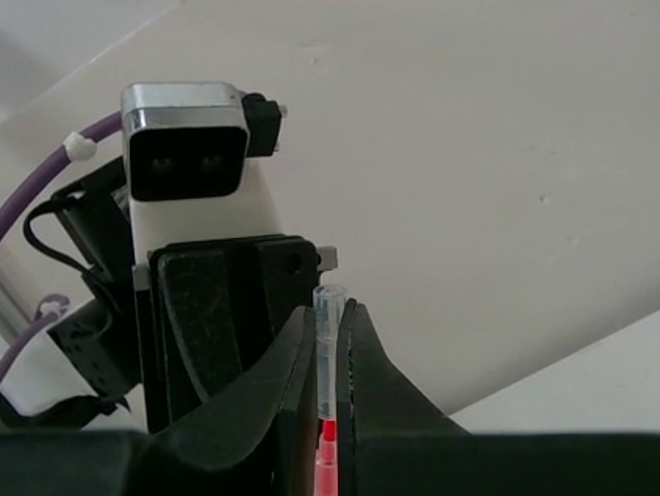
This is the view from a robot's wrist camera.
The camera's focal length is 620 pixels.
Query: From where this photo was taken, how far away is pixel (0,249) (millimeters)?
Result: Depth: 729 mm.
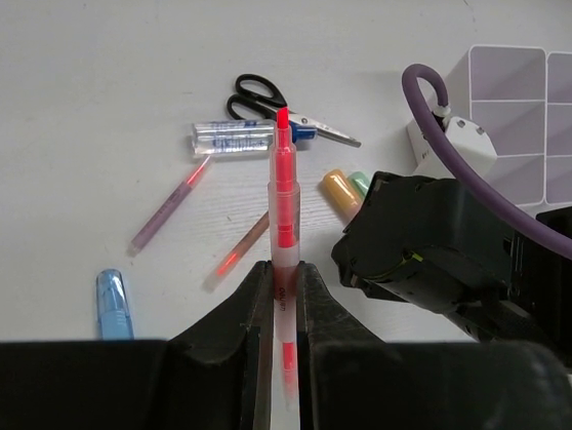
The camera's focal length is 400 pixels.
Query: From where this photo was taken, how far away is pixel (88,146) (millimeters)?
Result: Depth: 391 mm.
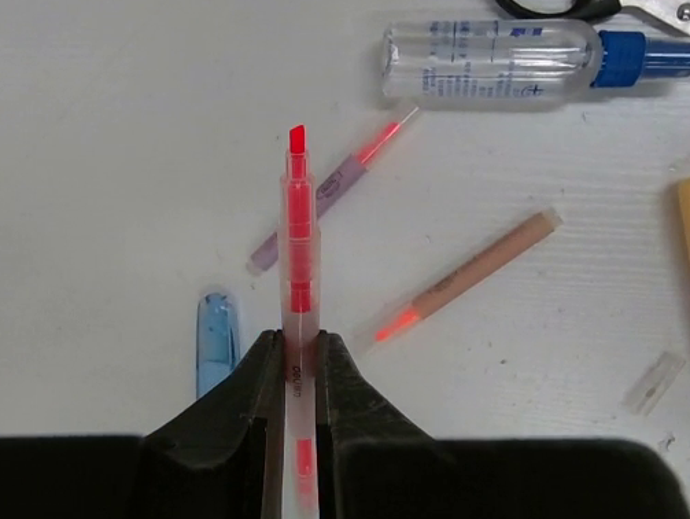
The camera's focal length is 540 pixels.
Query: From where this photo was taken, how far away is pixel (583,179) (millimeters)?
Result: Depth: 255 mm.
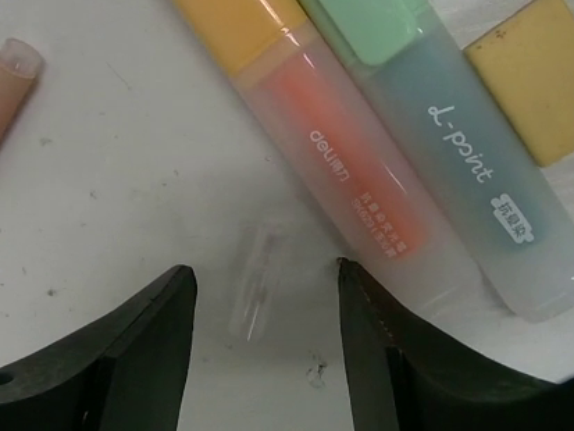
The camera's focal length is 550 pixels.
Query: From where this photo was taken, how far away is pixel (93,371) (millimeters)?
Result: Depth: 79 mm.
